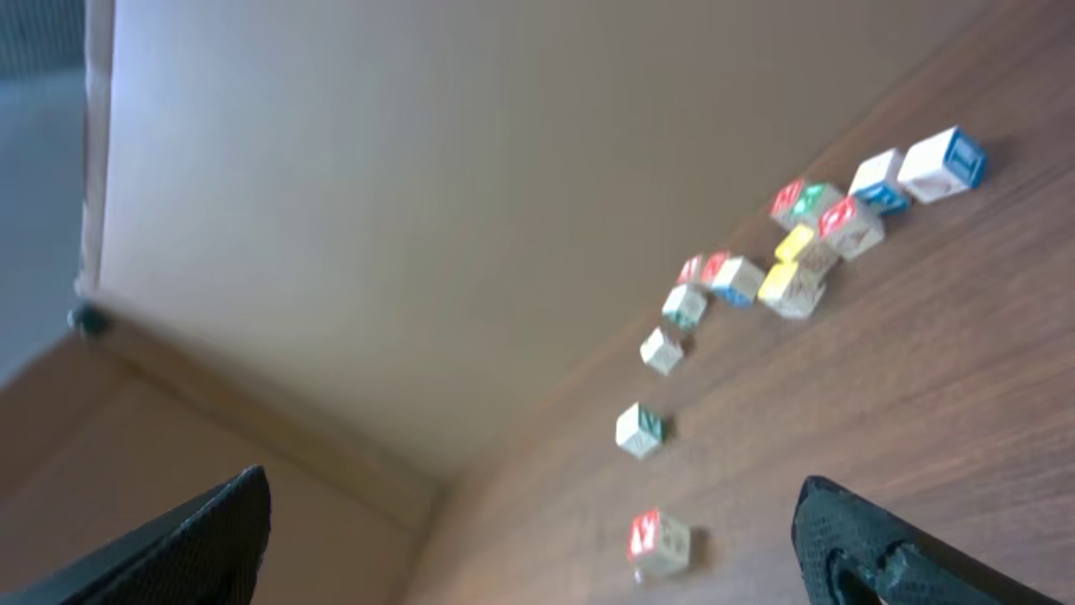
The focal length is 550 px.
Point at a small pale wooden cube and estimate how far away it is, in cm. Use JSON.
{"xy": [852, 227], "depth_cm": 38.7}
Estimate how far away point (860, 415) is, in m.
0.31
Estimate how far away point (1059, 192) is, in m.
0.28
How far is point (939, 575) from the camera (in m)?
0.06
